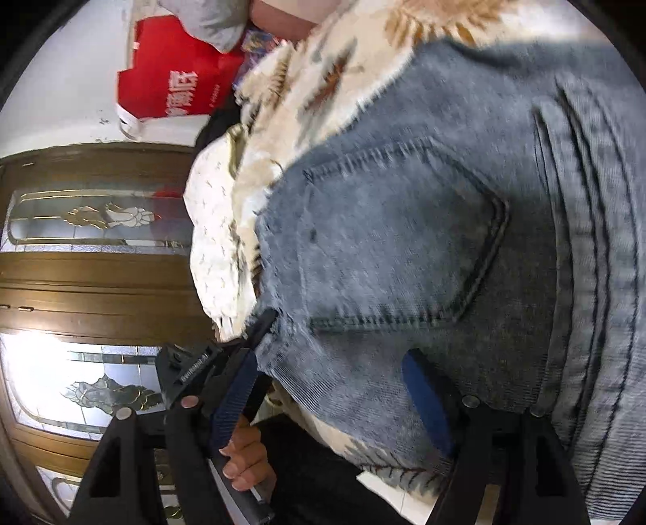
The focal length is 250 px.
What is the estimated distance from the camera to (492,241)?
0.090 metres

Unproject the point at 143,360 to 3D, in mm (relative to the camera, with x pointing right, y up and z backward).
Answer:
(-841, -352, -870)

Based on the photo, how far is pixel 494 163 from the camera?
85mm

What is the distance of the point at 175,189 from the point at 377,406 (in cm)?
129.5

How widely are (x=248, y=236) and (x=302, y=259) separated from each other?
179 mm

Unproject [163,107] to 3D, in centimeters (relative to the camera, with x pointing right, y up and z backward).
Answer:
(-44.3, 47.8, -43.1)

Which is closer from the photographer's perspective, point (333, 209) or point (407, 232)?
point (407, 232)

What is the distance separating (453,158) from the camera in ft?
0.329

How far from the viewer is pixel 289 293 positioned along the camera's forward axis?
188 mm

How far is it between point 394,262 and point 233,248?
40.2 centimetres

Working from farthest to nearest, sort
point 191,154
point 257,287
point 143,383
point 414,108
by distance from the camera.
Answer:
point 191,154
point 143,383
point 257,287
point 414,108

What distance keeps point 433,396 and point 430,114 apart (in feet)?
0.464

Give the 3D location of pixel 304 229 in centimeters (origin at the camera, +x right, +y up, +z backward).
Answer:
(-1.7, 3.8, -17.4)

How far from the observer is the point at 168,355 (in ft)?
0.724

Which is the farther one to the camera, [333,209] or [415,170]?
[333,209]

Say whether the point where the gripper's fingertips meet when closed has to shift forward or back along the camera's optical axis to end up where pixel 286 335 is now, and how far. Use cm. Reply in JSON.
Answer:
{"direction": "forward", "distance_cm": 7.2}

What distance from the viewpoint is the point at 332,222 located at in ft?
0.507

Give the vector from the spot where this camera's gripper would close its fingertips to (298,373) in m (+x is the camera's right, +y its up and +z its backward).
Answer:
(-0.022, -0.029, -0.043)

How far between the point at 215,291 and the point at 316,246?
1.310 feet

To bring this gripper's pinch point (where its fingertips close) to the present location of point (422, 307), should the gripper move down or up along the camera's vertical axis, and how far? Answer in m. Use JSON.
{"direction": "up", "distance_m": 0.025}

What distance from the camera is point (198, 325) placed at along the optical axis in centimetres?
104.4

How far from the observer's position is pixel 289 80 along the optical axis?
13.60 inches

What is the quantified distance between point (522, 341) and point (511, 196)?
6.3cm

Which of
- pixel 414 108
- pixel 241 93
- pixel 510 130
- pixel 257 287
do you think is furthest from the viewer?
pixel 241 93

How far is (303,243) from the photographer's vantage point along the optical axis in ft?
0.567

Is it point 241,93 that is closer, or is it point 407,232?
point 407,232

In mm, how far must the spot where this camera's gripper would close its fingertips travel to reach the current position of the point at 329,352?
27
